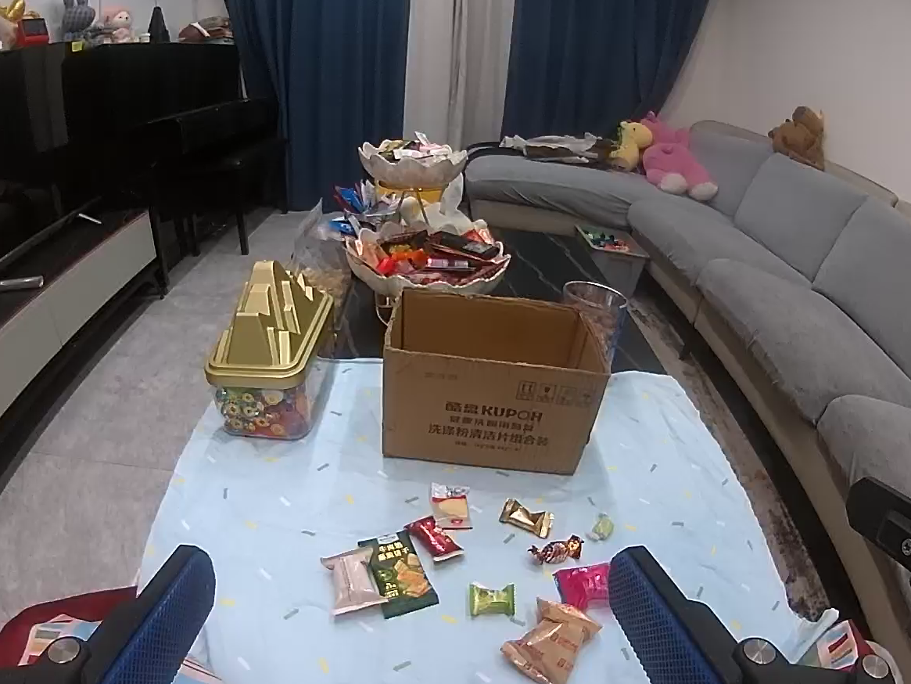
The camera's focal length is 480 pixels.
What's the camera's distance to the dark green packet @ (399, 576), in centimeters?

43.9 centimeters

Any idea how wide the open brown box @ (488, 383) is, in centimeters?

22.8 centimeters

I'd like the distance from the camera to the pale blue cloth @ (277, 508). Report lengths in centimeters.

50.5 centimeters

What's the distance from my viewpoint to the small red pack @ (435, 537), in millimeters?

468 millimeters

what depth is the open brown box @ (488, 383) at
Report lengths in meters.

0.483 meters

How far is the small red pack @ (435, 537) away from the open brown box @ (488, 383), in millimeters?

164 millimeters

